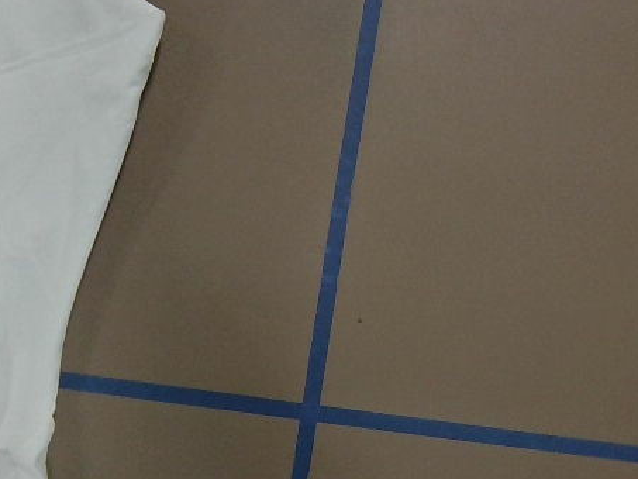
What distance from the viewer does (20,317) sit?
1.197 feet

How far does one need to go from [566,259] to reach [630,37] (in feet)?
0.441

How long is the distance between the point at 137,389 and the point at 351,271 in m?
0.140

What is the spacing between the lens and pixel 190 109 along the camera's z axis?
1.212 ft

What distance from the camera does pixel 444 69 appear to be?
14.83 inches

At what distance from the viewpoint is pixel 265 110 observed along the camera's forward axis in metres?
0.371

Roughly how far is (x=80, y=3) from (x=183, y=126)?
0.089 m

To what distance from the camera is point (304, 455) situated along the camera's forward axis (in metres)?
0.376

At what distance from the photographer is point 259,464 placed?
0.375 metres

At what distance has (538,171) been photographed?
1.249 feet

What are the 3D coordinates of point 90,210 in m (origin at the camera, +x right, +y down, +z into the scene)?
(-0.129, -0.016, 0.366)

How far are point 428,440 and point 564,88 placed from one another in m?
0.219

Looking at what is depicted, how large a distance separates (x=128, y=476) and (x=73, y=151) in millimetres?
188

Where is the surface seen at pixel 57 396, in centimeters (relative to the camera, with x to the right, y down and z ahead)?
(-14.9, 9.0, 36.8)

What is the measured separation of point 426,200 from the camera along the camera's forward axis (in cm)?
37.7

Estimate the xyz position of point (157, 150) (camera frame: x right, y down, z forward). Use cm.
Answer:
(-9.2, -5.1, 36.9)

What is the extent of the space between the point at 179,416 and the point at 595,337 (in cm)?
24.6

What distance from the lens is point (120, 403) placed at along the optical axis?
37.0 cm
